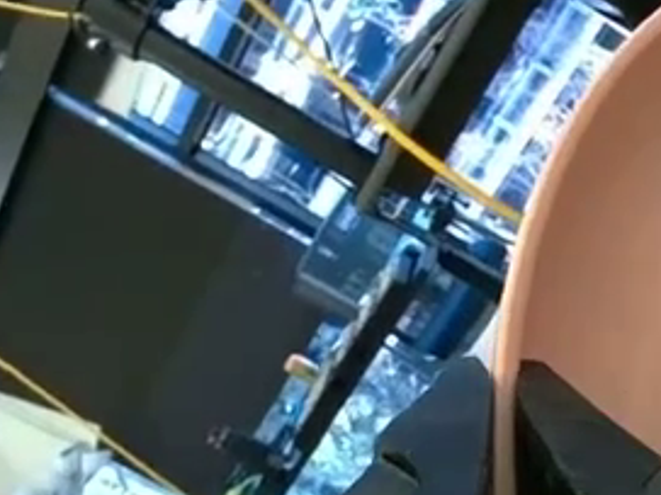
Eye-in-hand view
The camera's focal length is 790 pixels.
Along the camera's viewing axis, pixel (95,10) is 0.93 metres out.
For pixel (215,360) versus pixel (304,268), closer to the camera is pixel (304,268).
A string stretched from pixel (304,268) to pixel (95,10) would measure 1.27 metres.
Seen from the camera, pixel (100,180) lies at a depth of 3.21 metres.
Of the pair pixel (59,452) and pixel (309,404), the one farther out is pixel (59,452).
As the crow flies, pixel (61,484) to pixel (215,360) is 0.89 metres.
